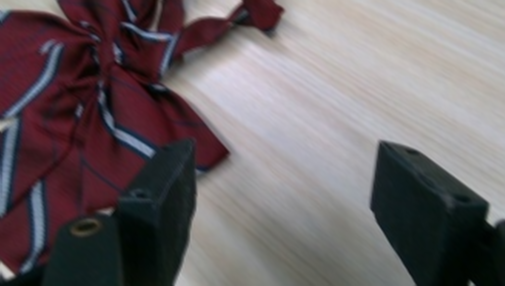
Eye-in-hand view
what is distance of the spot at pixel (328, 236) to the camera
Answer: about 12.5 centimeters
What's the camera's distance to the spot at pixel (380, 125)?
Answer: about 13.9 centimeters
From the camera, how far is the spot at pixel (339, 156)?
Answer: about 13.6 centimeters
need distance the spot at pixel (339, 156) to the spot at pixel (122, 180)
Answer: about 8.8 centimeters
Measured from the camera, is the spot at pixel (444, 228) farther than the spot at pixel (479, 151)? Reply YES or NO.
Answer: NO
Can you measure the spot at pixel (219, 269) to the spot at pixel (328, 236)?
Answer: about 4.2 centimeters
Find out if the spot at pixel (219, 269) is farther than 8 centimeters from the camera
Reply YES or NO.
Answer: YES
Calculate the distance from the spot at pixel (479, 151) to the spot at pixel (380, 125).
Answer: about 3.9 centimeters
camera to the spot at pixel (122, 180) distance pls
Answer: about 13.5 centimeters
